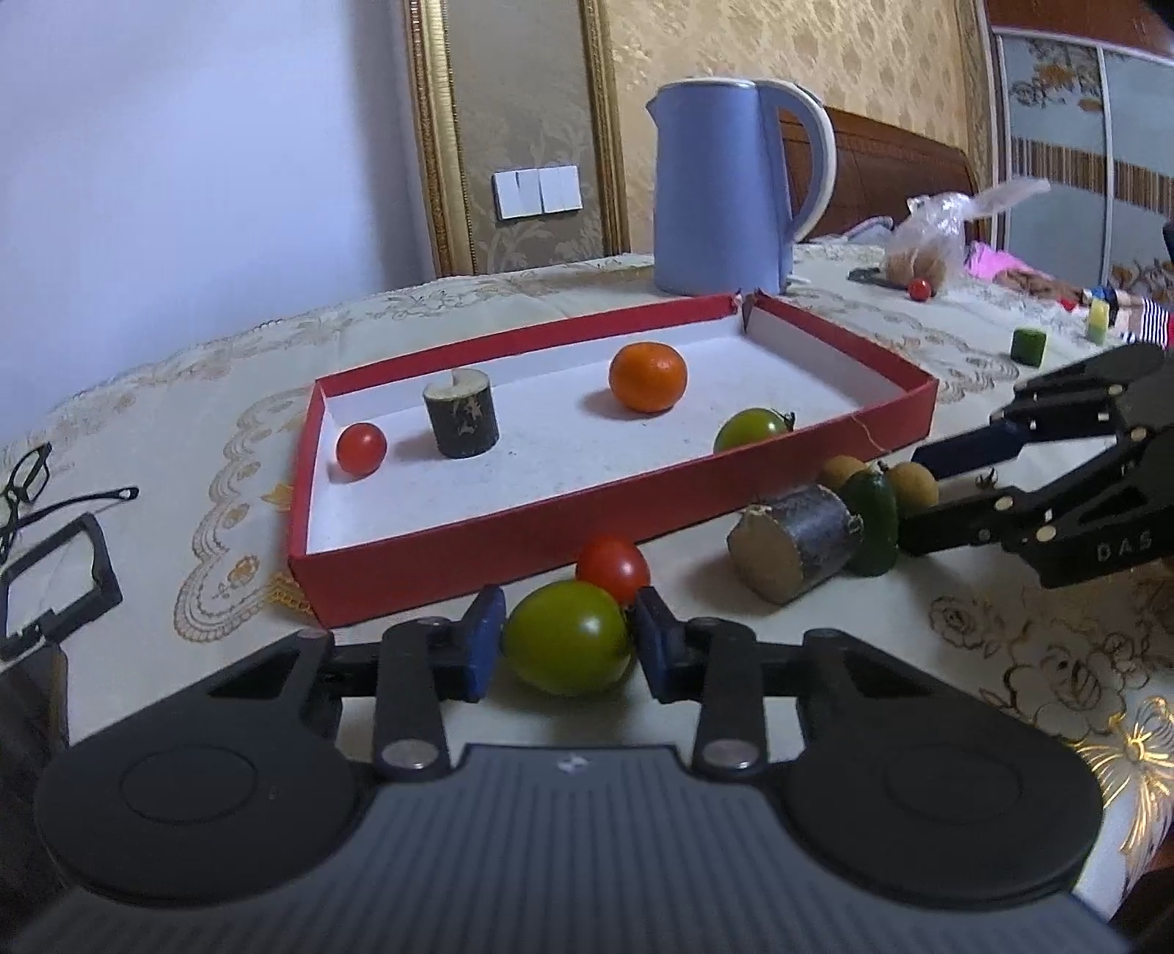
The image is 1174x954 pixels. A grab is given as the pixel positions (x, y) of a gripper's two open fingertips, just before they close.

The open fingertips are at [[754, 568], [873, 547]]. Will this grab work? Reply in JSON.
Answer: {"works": false, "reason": "too_narrow"}

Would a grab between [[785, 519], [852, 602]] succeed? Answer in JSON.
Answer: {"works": true}

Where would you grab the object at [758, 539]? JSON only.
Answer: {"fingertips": [[724, 597], [906, 534]]}

